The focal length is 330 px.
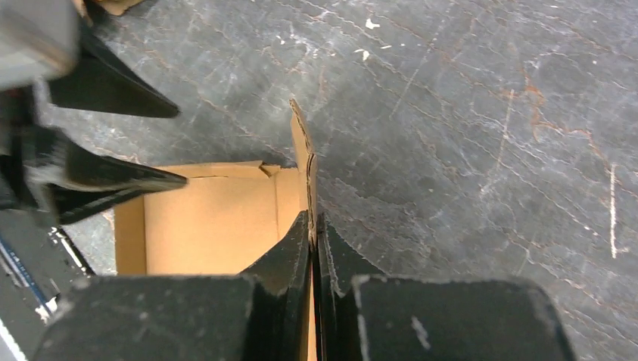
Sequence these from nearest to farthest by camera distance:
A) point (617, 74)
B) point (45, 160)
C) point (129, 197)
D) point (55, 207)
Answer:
point (45, 160) < point (55, 207) < point (129, 197) < point (617, 74)

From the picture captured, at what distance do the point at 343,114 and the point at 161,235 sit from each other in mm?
199

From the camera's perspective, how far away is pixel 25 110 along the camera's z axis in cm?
14.8

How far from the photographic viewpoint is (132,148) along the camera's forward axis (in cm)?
31.0

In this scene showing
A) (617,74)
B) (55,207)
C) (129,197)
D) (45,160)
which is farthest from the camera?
(617,74)

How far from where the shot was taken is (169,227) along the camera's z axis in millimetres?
299

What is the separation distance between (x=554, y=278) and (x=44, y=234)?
0.469 meters

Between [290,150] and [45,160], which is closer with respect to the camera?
[45,160]

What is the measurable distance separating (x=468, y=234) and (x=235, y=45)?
9.94 inches

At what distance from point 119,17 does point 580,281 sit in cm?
45.6

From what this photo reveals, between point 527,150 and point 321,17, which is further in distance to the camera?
point 321,17

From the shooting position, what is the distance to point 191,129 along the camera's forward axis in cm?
29.8

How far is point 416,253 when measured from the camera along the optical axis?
0.871ft

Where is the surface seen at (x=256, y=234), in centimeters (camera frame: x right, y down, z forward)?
(-5.4, 4.7, 28.6)

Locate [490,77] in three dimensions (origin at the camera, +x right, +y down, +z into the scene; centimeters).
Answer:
(13.2, -7.9, 25.2)

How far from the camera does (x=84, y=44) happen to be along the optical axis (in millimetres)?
168

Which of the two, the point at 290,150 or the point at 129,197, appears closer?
the point at 129,197

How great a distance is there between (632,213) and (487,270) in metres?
0.108

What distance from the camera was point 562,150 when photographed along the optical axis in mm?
244

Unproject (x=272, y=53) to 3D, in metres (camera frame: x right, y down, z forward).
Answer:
(-0.041, -0.110, 0.283)

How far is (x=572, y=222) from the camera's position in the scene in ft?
0.800

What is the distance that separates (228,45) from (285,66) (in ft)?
0.188

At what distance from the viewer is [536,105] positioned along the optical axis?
24.6 cm
